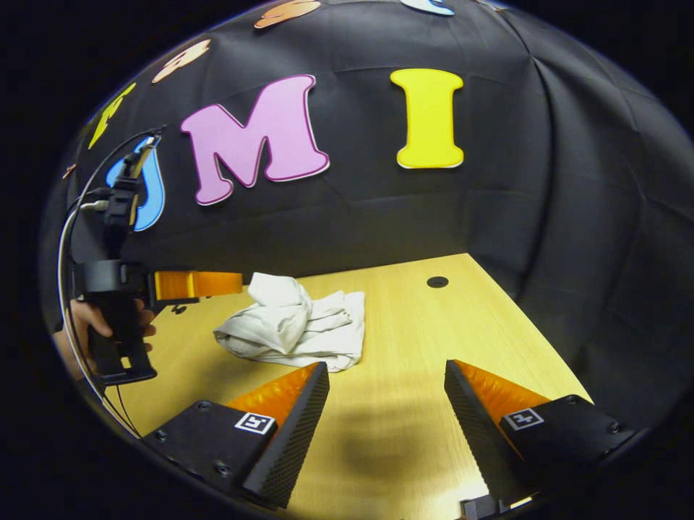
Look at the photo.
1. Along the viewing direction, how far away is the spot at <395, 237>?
25.8 cm
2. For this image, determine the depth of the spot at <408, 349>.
15.8 cm
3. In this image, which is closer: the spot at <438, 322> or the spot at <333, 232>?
the spot at <438, 322>
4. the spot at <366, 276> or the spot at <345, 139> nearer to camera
the spot at <345, 139>
